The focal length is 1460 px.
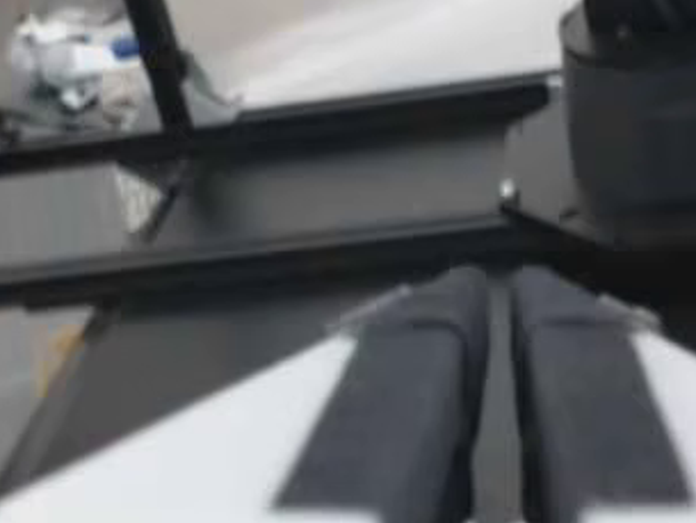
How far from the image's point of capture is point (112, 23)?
10.867ft

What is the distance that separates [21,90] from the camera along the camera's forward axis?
325.0 centimetres

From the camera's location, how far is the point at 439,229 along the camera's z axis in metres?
0.74

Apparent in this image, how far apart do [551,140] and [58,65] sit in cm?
252.5

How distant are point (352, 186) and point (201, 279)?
4.69 inches

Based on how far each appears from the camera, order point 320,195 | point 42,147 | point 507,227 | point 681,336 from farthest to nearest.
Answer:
1. point 42,147
2. point 320,195
3. point 507,227
4. point 681,336

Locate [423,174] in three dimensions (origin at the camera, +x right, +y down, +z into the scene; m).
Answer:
(0.044, -0.050, 0.845)

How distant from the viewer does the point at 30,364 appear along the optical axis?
93.95 inches

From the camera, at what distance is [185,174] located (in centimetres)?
91.9

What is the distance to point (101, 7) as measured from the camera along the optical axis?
357.5 cm

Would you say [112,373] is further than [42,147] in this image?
No

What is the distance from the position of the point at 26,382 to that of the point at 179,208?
60.89 inches

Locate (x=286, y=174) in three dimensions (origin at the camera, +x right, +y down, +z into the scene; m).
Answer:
(-0.037, -0.052, 0.886)

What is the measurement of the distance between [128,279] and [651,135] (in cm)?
29.4

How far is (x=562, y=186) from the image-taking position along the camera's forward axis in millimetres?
730

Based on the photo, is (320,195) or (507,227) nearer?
(507,227)

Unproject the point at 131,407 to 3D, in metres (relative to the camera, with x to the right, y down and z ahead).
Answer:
(-0.101, 0.068, 0.689)

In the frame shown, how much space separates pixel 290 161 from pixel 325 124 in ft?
0.12

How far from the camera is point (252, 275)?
0.77 meters

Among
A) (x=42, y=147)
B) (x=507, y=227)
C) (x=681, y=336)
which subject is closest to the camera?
(x=681, y=336)

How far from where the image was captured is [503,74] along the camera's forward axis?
901 millimetres

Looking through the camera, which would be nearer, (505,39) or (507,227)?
(507,227)

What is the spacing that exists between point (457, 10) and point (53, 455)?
45.0cm
